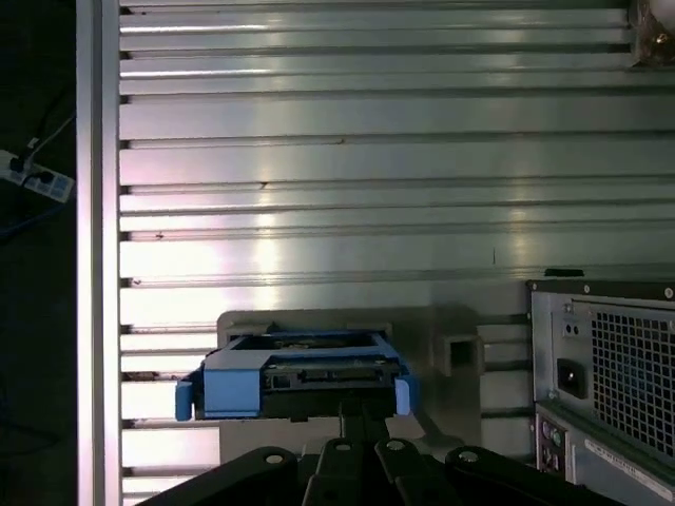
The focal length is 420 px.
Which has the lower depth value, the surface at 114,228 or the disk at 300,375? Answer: disk at 300,375
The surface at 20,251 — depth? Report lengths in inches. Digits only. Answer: 46.3
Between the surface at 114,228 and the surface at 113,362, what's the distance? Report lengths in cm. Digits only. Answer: 11.4
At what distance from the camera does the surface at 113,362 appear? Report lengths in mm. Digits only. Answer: 354
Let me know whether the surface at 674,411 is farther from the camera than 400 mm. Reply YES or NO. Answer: NO
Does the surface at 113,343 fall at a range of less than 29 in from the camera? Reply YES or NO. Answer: YES
